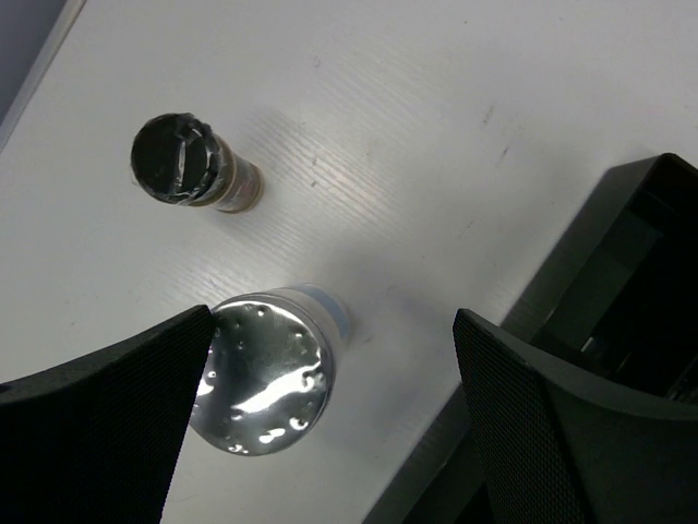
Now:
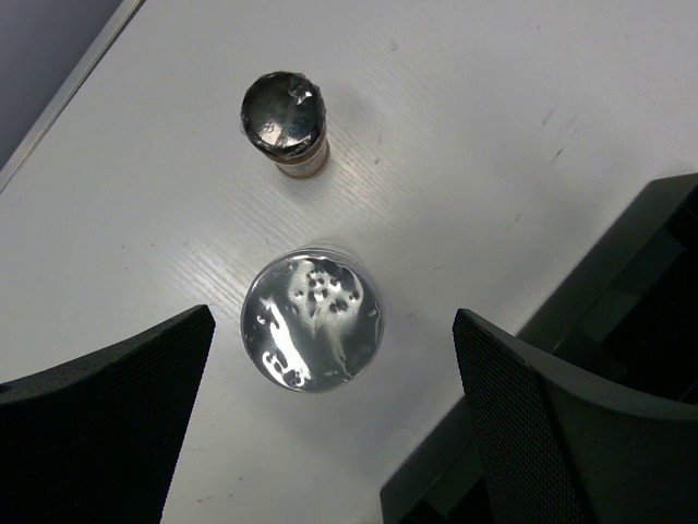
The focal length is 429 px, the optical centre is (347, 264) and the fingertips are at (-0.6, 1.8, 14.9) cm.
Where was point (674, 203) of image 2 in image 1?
[632, 188]
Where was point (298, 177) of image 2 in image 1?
[231, 211]
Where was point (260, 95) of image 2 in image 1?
[147, 142]
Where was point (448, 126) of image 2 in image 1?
[383, 137]
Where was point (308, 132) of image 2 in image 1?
[202, 174]
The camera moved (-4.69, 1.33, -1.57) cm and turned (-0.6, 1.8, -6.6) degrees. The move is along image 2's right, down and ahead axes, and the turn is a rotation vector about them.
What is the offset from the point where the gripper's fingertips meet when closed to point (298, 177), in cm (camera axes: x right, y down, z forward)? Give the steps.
Match in image 1: (231, 211)
Lens distortion: small
With the camera's turn undone = (231, 211) rotated by (0.6, -1.8, 6.6) degrees = (223, 192)
Shift in x = 223 − 298 = -75 px
Pixels from centre = 223 − 347 = -124 px
Depth = (focal length × move right − pixels from centre × move ahead) / shift = (429 × (-4.69) − (-124) × (-1.57)) / (-75) = (-2012.01 − 194.68) / (-75) = -2206.69 / (-75) = 29.4 cm
Right of the camera = (x − centre x) × depth / focal length = (298 − 347) × 29.4 / 429 = -3.4 cm
Down from the camera = (y − centre y) × depth / focal length = (177 − 264) × 29.4 / 429 = -6.0 cm
Offset = (right, down, depth) − fingertips = (-3.4, -6.0, 29.4) − (-0.6, 1.8, 14.9) = (-2.8, -7.8, 14.5) cm
Is that point where the fingertips would close? no
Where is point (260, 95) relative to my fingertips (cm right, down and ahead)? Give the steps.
Match in image 1: (147, 142)
Lens distortion: small
With the camera's turn undone = (147, 142) rotated by (0.6, -1.8, 6.6) degrees = (146, 112)
Shift in x = 146 − 260 = -114 px
Pixels from centre = 146 − 347 = -201 px
Depth = (focal length × move right − pixels from centre × move ahead) / shift = (429 × (-4.69) − (-201) × (-1.57)) / (-114) = (-2012.01 − 315.57) / (-114) = -2327.58 / (-114) = 20.4 cm
Right of the camera = (x − centre x) × depth / focal length = (260 − 347) × 20.4 / 429 = -4.1 cm
Down from the camera = (y − centre y) × depth / focal length = (95 − 264) × 20.4 / 429 = -8.0 cm
Offset = (right, down, depth) − fingertips = (-4.1, -8.0, 20.4) − (-0.6, 1.8, 14.9) = (-3.5, -9.8, 5.5) cm
Is that point where the fingertips would close? no
